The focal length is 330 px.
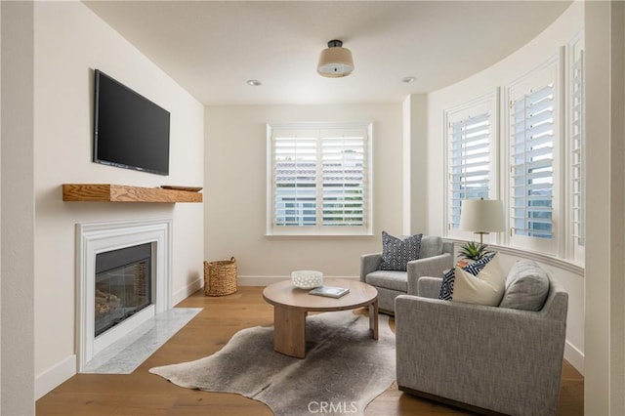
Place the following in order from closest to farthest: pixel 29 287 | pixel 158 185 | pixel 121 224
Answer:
pixel 29 287 → pixel 121 224 → pixel 158 185

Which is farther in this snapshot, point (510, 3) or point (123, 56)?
point (123, 56)

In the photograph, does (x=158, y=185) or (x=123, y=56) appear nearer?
(x=123, y=56)

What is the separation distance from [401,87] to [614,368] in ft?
11.7

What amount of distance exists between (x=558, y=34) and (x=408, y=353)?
278cm

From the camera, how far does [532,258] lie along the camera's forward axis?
3064mm

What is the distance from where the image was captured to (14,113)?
3.20ft

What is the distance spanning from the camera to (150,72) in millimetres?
3428

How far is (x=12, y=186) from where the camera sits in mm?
979

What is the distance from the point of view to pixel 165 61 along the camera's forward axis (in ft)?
11.2

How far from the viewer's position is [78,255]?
241cm

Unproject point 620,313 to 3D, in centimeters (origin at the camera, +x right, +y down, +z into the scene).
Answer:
(136, 47, 147)

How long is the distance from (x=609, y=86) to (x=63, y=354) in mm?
3558

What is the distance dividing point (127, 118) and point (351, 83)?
248cm

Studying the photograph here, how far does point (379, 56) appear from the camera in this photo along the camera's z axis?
330 centimetres

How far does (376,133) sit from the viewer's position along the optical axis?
16.2ft

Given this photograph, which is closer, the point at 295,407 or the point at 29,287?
the point at 29,287

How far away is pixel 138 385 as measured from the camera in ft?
7.41

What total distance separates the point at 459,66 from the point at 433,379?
3.13 metres

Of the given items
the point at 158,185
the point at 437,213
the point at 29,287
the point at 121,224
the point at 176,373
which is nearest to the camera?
the point at 29,287

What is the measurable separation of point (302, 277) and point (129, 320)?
1694 mm

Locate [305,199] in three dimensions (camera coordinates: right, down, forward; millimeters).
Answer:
(-109, -124, 4977)

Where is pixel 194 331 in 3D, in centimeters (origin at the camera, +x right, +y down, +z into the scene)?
(-113, 118, 320)
